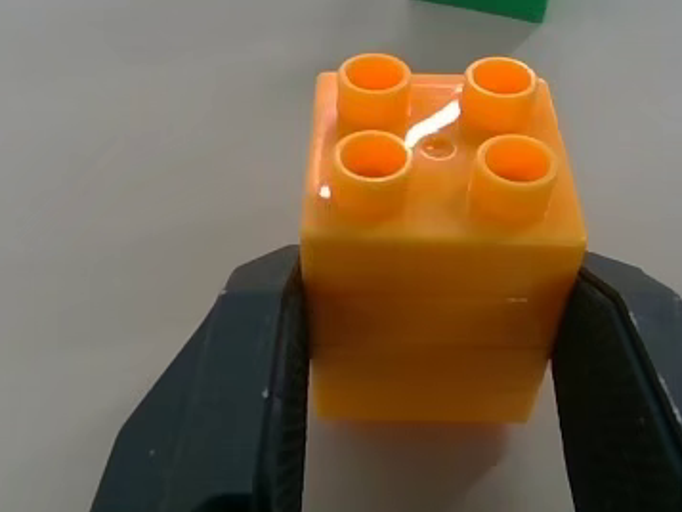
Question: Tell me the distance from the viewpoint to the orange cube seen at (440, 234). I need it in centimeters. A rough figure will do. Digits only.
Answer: 8

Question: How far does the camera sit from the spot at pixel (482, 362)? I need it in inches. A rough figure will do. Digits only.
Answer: 4

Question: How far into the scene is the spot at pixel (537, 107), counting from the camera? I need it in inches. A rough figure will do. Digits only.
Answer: 4

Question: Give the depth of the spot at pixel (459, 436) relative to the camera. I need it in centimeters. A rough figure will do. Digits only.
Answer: 11

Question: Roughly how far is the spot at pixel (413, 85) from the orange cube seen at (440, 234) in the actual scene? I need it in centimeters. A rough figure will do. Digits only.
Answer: 3

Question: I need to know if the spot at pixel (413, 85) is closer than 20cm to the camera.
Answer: yes

